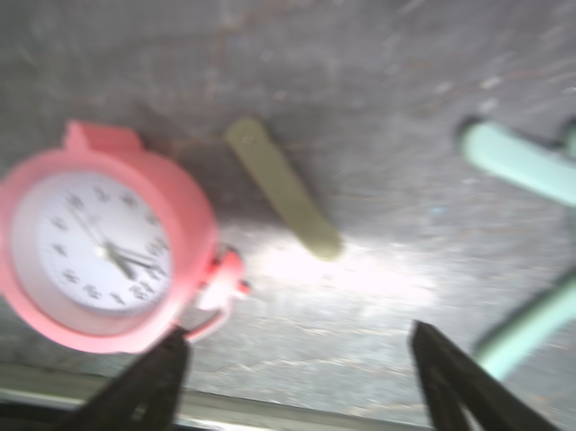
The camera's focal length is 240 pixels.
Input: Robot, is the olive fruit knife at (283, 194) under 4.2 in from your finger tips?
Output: yes
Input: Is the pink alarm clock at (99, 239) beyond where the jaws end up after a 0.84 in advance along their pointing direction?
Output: yes
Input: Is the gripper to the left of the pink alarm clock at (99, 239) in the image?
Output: no
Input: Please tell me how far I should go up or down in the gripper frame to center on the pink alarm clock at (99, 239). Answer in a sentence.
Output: From the hand camera's perspective, the pink alarm clock at (99, 239) is offset from the gripper centerline by 0.4 in up.
